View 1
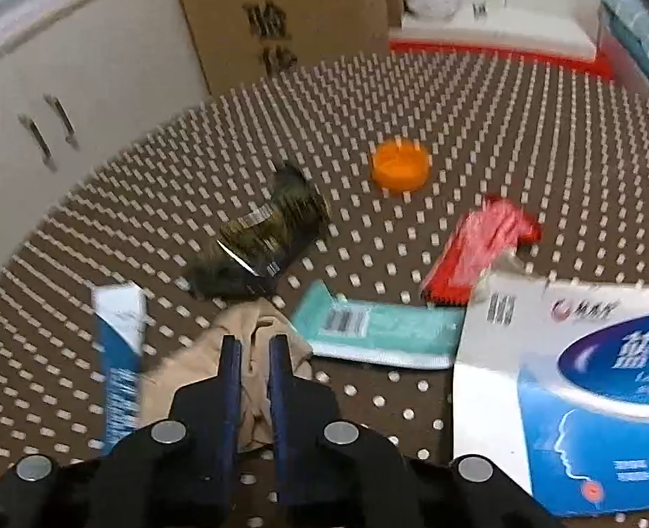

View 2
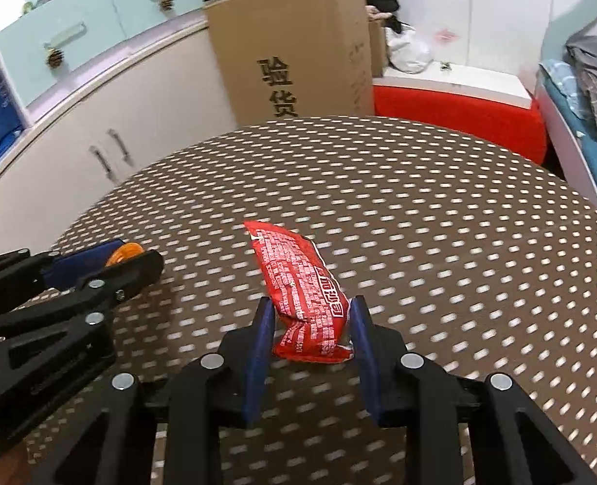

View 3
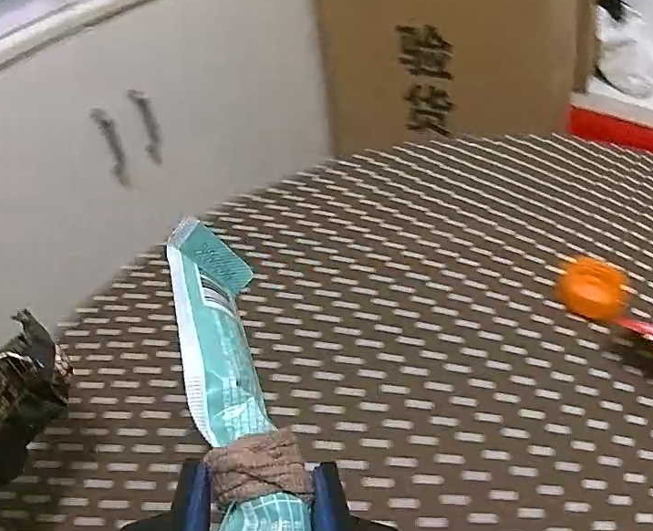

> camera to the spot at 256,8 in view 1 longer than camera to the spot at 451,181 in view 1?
Yes.
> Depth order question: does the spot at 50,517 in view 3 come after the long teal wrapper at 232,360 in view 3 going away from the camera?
Yes.
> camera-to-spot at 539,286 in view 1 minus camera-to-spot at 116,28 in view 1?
Roughly -60.8 cm.
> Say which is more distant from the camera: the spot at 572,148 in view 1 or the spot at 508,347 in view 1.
The farther one is the spot at 572,148 in view 1.
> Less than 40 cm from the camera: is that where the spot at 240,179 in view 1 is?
Yes.
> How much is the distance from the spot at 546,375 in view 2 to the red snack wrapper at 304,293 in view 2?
Roughly 12.5 cm.
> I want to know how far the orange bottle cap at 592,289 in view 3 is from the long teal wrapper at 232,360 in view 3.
Just about 17.0 cm.
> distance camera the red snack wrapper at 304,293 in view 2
Depth: 11.6 cm.
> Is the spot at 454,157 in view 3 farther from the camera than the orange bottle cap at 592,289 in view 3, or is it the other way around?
The spot at 454,157 in view 3 is the farther one.
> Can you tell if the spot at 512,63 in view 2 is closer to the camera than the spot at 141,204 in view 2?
No.
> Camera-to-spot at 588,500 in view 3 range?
About 16.5 cm.
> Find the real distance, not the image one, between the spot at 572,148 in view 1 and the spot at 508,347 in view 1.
Approximately 16.7 cm.
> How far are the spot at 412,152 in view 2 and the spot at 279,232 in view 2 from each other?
14.3 cm
